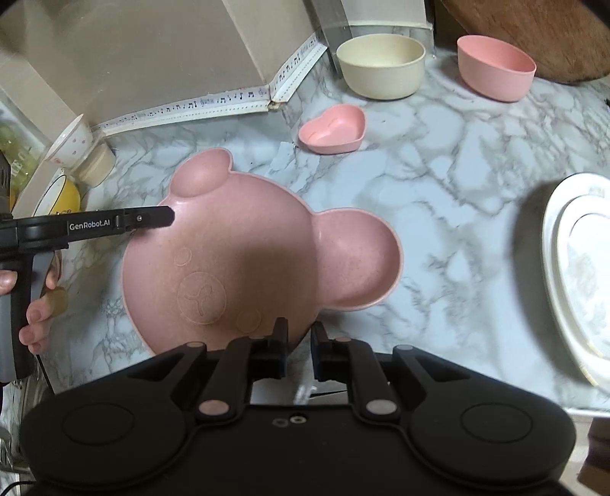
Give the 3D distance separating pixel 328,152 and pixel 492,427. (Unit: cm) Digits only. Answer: 27.9
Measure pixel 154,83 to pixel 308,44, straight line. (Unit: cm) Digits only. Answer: 20.8
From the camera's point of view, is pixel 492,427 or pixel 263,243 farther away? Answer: pixel 263,243
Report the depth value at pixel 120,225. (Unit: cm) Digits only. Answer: 18.3
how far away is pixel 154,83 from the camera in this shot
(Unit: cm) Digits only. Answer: 28.6
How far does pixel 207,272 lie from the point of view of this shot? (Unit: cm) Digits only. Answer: 19.6
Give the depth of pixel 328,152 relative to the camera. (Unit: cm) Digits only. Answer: 27.9
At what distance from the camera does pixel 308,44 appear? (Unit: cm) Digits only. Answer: 29.3
